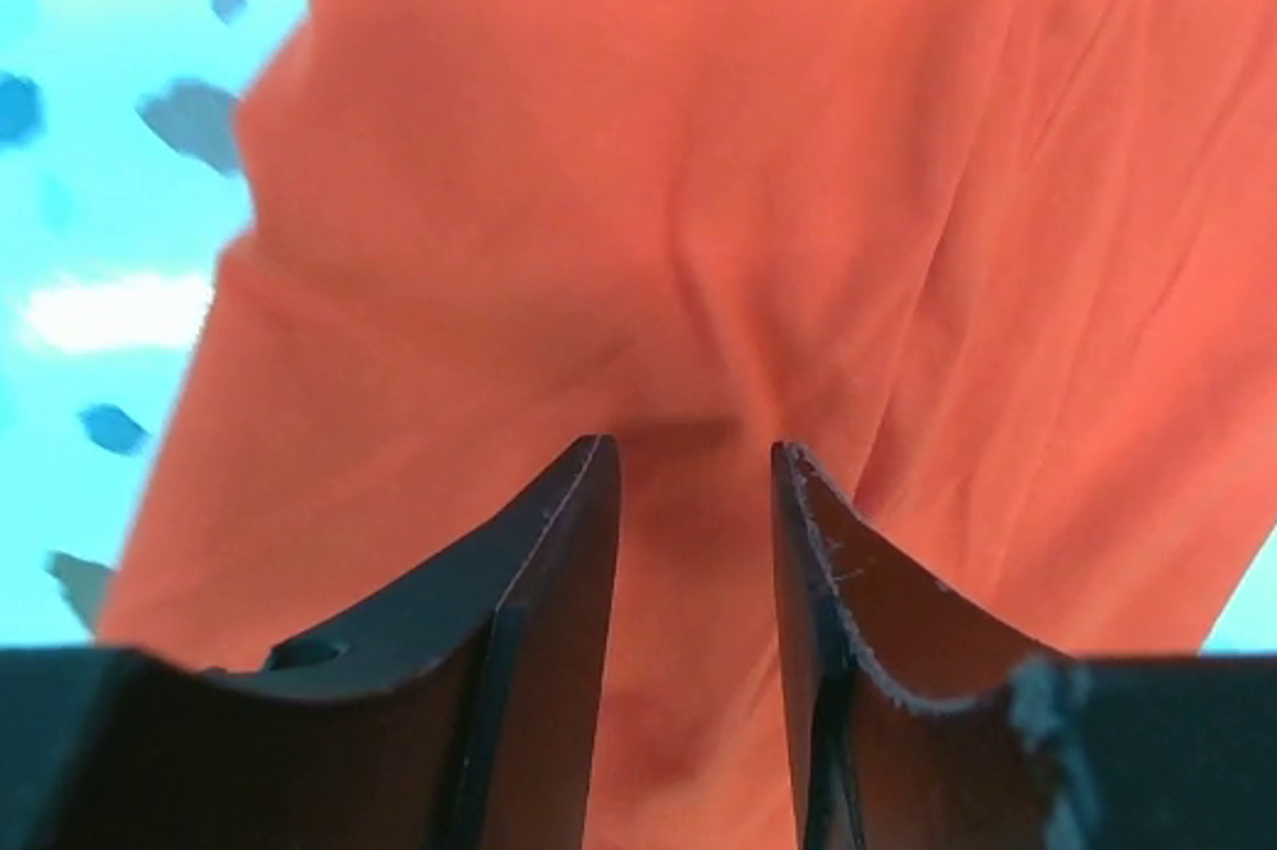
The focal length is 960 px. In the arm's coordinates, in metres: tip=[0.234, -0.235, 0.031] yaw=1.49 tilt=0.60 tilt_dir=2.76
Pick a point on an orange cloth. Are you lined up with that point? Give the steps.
Orange cloth: at (983, 99)
Going straight down, the gripper lands at: (669, 403)
Gap right in the picture ≈ 0.054 m
Gap up in the picture ≈ 0.054 m
Picture right, in the arm's axes = (cos(yaw), sin(yaw)) = (cos(1.49), sin(1.49)) = (0.081, 0.997)
Picture up, in the arm's axes = (-sin(yaw), cos(yaw)) = (-0.997, 0.081)
Move = gap right × picture right + gap up × picture up = 0.054 × (0.081, 0.997) + 0.054 × (-0.997, 0.081) = (-0.049, 0.058) m
New position = tip + move = (0.234, -0.235) + (-0.049, 0.058) = (0.185, -0.177) m
Length of the move = √((-0.049)² + 0.058²) = 0.076 m
Lined up (within 0.02 m)? 0.076 ≥ 0.02, so no
